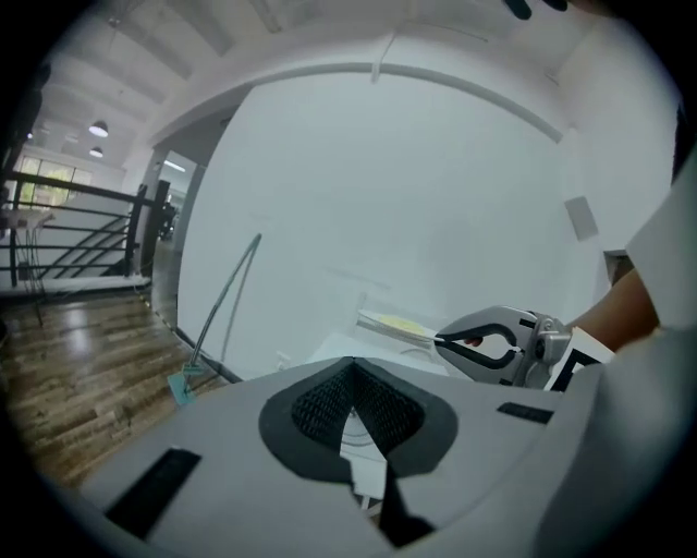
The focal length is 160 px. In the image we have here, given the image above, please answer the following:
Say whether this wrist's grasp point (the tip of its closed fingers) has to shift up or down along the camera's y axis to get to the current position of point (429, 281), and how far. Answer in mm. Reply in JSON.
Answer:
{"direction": "up", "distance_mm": 38}

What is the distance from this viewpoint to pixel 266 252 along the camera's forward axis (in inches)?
28.75

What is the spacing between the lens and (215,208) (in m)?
0.79

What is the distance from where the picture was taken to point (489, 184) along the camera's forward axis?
533mm

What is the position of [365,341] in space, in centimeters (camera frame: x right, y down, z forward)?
(6.0, 25.6, 63.0)

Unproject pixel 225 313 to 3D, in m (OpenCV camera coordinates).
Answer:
(-0.706, 0.203, 0.794)

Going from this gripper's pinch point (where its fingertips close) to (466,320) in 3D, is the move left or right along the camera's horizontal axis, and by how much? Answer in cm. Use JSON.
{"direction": "right", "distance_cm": 12.5}

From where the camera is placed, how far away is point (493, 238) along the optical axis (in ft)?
1.79

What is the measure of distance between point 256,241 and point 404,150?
0.80 meters

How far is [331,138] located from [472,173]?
66.3 cm

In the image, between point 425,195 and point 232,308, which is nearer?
point 425,195

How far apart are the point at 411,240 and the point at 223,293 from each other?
34.10 inches

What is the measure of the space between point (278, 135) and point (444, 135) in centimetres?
86.0

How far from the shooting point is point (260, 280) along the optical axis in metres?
0.74

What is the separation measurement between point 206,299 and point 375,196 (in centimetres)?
111.3

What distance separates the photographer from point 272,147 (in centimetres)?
70.9

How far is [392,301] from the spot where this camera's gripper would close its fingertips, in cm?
54.5

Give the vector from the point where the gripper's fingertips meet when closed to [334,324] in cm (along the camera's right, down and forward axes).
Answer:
(-7.3, 14.4, 56.8)

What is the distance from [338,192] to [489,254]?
0.69m

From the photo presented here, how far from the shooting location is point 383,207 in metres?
0.63

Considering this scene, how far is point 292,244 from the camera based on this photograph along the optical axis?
0.70 meters

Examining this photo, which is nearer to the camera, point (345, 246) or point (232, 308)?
point (345, 246)

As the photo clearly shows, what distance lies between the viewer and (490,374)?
0.12 m

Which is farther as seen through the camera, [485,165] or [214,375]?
[214,375]

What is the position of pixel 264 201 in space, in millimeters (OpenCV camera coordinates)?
(-431, -384, 725)
